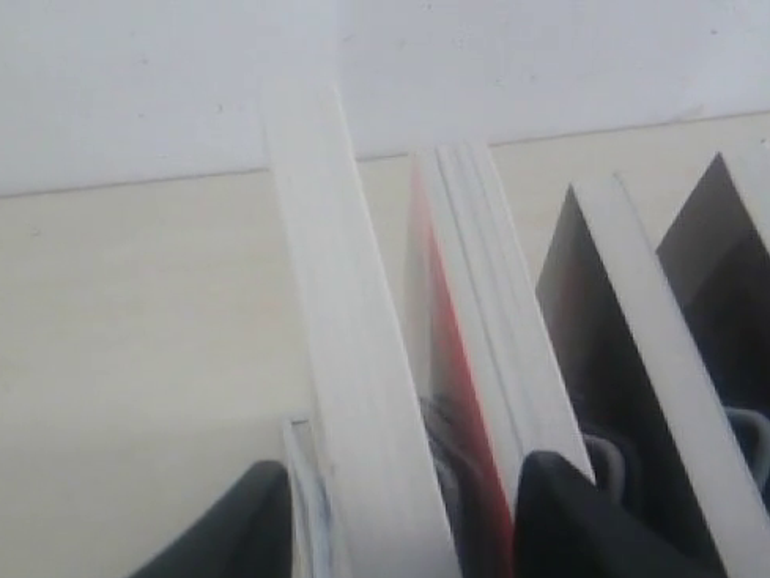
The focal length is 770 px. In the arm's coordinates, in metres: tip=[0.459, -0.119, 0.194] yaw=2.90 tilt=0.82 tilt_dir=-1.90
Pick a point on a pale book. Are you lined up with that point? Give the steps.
Pale book: at (362, 474)
Where the gripper would land if lowered vertically: (411, 558)
Gap right in the picture ≈ -0.008 m
Gap up in the picture ≈ 0.013 m
Picture right, in the arm's axes = (cos(yaw), sin(yaw)) = (cos(2.90), sin(2.90)) = (-0.971, 0.239)
Picture up, in the arm's axes = (-sin(yaw), cos(yaw)) = (-0.239, -0.971)
Move = gap right · picture right + gap up · picture up = -0.008 · (-0.971, 0.239) + 0.013 · (-0.239, -0.971) = (0.005, -0.015) m
New position = tip + move = (0.459, -0.119) + (0.005, -0.015) = (0.464, -0.134) m
Length of the move = √(0.005² + (-0.015)²) = 0.016 m
Lined up (within 0.02 m)? 0.016 < 0.02, so yes
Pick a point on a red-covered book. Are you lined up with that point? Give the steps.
Red-covered book: at (463, 410)
Where the gripper would land if lowered vertically: (411, 558)
Gap right in the picture ≈ 0.011 m
Gap up in the picture ≈ 0.030 m
Picture right, in the arm's axes = (cos(yaw), sin(yaw)) = (cos(2.90), sin(2.90)) = (-0.971, 0.239)
Picture up, in the arm's axes = (-sin(yaw), cos(yaw)) = (-0.239, -0.971)
Move = gap right · picture right + gap up · picture up = 0.011 · (-0.971, 0.239) + 0.030 · (-0.239, -0.971) = (-0.018, -0.027) m
New position = tip + move = (0.459, -0.119) + (-0.018, -0.027) = (0.441, -0.146) m
Length of the move = √((-0.018)² + (-0.027)²) = 0.032 m
Lined up (within 0.02 m)? 0.032 ≥ 0.02, so no
